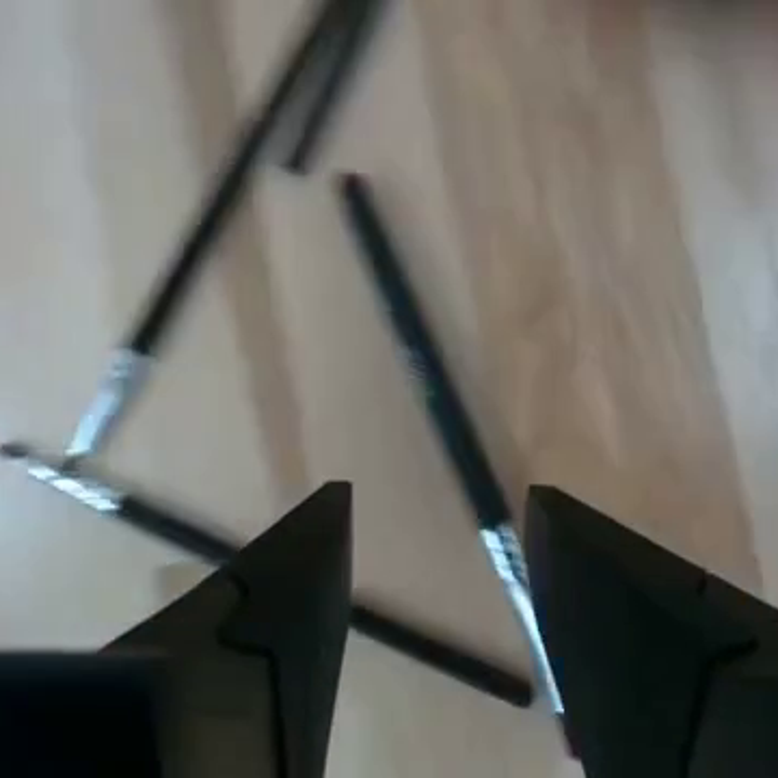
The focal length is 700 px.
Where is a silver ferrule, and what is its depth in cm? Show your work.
Location: (126, 377)
Edges: (83, 458), (136, 354)
Apparent span = sqrt((136 - 83)^2 + (458 - 354)^2) = 117 px
Physical span ≈ 3.0 cm
Depth = focal length * physical span / apparent span = 700 * 3.0 / 117 = 17.9 cm
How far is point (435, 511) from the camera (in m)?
0.155
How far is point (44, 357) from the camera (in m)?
0.179
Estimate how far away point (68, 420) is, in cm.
17.7
